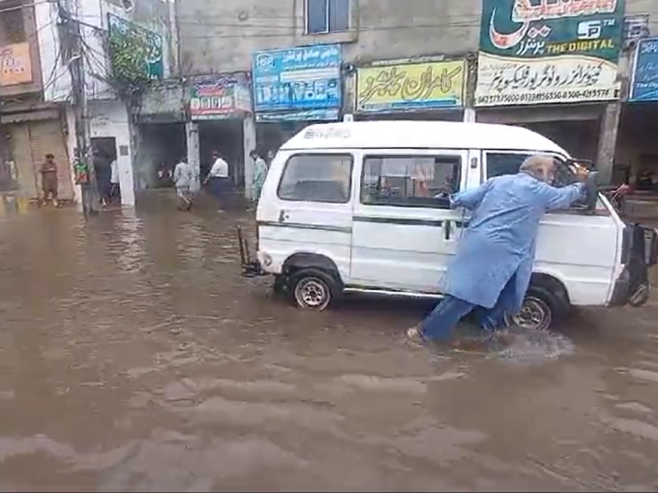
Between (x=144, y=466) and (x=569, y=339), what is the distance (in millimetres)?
3830

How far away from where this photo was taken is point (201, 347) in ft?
15.9

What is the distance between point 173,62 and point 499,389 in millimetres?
16968

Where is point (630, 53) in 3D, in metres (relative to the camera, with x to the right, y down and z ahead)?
(6.46, -4.15, 12.09)

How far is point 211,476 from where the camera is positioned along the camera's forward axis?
2.89 m

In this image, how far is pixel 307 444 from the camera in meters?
3.26

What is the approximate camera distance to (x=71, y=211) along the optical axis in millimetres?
15274

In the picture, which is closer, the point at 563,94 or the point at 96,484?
the point at 96,484

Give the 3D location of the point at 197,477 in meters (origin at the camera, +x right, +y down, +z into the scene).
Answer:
(-0.70, 1.22, 2.88)

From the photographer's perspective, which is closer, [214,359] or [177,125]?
[214,359]

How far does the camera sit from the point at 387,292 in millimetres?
5492

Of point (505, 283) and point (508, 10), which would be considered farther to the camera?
point (508, 10)

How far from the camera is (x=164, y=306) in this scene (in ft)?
20.0

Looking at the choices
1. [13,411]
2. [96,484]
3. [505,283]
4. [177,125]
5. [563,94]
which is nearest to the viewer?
[96,484]

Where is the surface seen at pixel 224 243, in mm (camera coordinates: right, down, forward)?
(-1946, -62, 10072)

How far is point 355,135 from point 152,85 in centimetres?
1242

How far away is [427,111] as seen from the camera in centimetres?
1393

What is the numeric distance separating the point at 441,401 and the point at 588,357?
1.61 metres

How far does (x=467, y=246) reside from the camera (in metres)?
4.60

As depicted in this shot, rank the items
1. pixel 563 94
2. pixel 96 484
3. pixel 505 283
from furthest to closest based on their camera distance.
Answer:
pixel 563 94, pixel 505 283, pixel 96 484

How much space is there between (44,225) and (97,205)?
7.08ft

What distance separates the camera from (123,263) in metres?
8.32

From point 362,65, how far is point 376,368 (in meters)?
11.3
